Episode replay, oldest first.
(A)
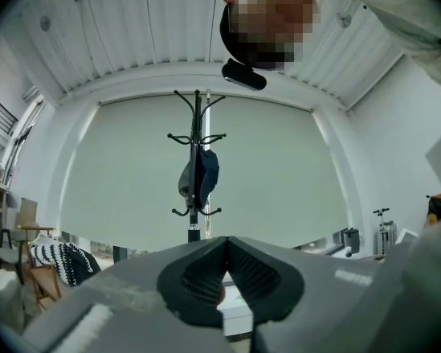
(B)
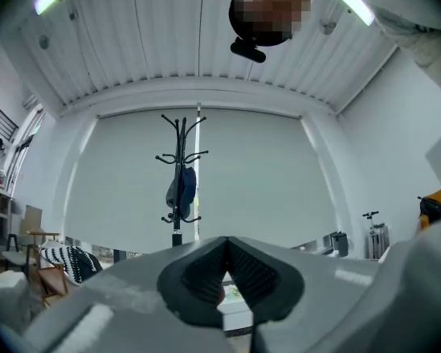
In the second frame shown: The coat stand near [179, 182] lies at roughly 62 cm from the camera.
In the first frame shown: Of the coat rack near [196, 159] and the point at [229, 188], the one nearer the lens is the coat rack near [196, 159].
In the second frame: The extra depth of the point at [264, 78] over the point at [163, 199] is 35 cm.
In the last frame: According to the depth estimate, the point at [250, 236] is 104 cm from the camera.
